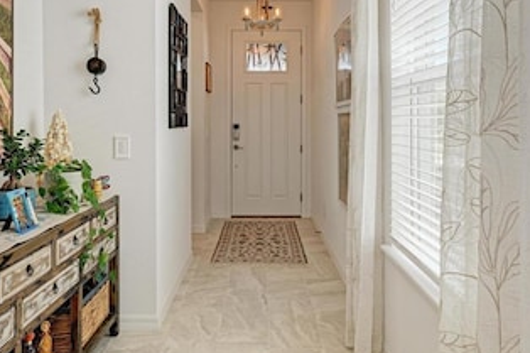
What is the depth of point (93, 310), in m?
2.433
